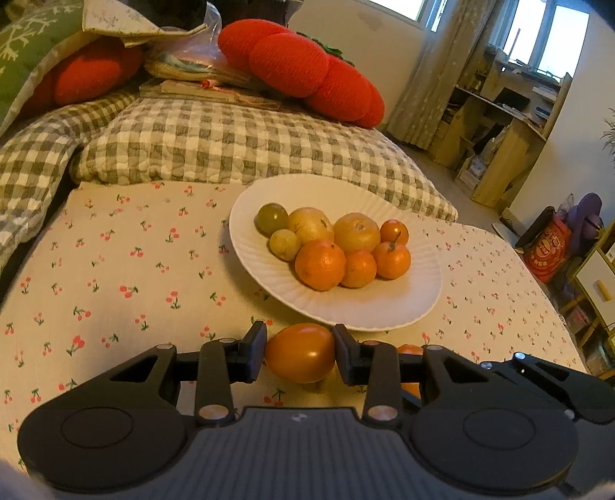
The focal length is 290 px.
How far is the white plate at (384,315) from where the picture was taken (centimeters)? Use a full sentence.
Judging by eye, the white plate at (384,315) is 21.6 cm from the camera.
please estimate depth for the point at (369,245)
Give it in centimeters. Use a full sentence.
The image puts the point at (369,245) at a depth of 26.8 cm.
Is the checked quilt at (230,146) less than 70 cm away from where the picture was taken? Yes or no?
yes
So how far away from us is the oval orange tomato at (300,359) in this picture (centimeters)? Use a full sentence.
Seen from the camera, the oval orange tomato at (300,359) lies at a depth of 12.8 cm.
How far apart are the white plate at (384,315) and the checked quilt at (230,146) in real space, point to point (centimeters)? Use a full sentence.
The white plate at (384,315) and the checked quilt at (230,146) sit about 26.4 cm from each other.
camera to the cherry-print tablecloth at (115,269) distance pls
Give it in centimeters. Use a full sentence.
The estimated depth of the cherry-print tablecloth at (115,269) from the camera is 21.6 cm.
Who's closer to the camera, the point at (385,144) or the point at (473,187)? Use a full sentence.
Between the point at (385,144) and the point at (473,187), the one more in the foreground is the point at (385,144).
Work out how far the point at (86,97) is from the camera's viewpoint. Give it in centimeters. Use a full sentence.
Along the camera's viewing axis, the point at (86,97) is 32.3 cm out.
